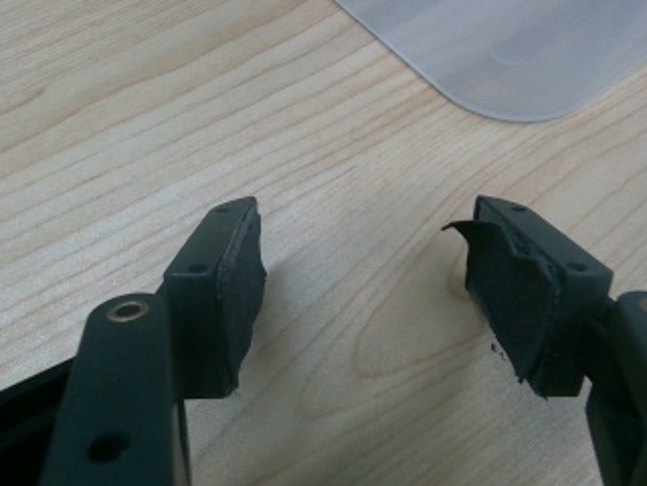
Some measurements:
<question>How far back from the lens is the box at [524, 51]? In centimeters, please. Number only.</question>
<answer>14.2</answer>
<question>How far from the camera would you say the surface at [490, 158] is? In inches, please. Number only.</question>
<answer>4.9</answer>
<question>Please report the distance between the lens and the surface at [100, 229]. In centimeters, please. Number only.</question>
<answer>11.9</answer>
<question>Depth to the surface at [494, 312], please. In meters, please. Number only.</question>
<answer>0.087</answer>
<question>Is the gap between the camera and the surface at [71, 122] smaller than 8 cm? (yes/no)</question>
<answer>No.</answer>
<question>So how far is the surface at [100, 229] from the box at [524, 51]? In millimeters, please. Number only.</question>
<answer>142</answer>
